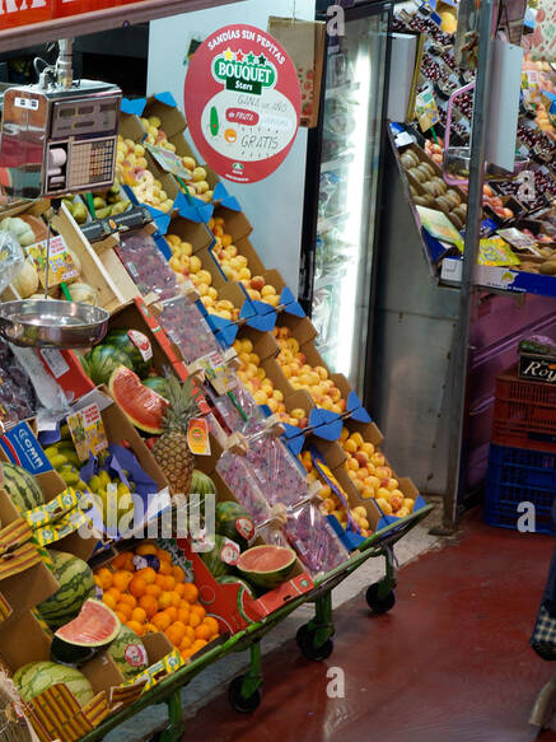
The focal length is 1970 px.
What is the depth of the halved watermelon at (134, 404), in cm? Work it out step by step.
Edge pixels: (109, 377), (164, 424)
Physical size ~ 25.0 cm
Size in pixels = sqrt((164 - 109)**2 + (424 - 377)**2) = 72 px
Depth = focal length * physical size / size in pixels = 1970 * 25.0 / 72 = 684.0 cm
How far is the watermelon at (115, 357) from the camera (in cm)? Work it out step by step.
Edge pixels: (83, 356), (152, 356)
Physical size ~ 24.3 cm
Size in pixels = 152 - 83 = 69 px
Depth = focal length * physical size / size in pixels = 1970 * 24.3 / 69 = 693.8 cm
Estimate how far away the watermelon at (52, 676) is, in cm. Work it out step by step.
Edge pixels: (13, 681), (93, 688)
Physical size ~ 24.6 cm
Size in pixels = sqrt((93 - 13)**2 + (688 - 681)**2) = 80 px
Depth = focal length * physical size / size in pixels = 1970 * 24.6 / 80 = 605.8 cm
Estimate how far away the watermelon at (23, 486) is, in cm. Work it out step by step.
Edge pixels: (5, 461), (35, 508)
Physical size ~ 17.6 cm
Size in pixels = sqrt((35 - 5)**2 + (508 - 461)**2) = 56 px
Depth = focal length * physical size / size in pixels = 1970 * 17.6 / 56 = 619.1 cm
